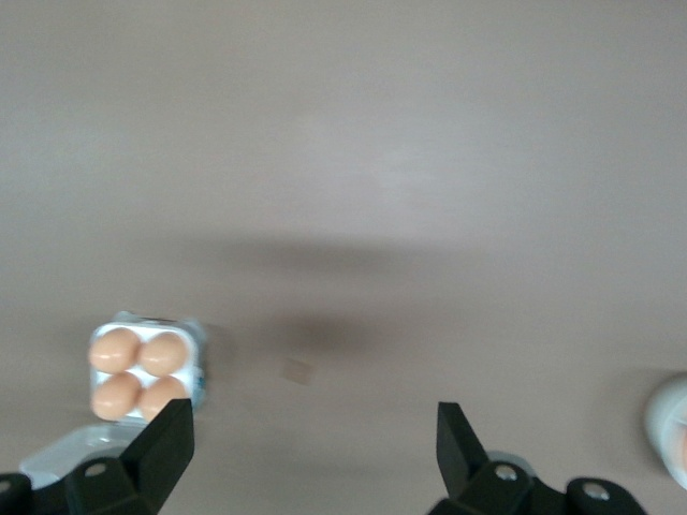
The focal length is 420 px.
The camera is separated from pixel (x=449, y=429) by 0.128 m.
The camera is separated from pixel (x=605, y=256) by 0.403 m.
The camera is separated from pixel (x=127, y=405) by 0.392 m.
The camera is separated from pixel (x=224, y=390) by 0.438 m.
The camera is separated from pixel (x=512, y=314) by 0.414 m.
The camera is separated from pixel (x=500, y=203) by 0.402 m.
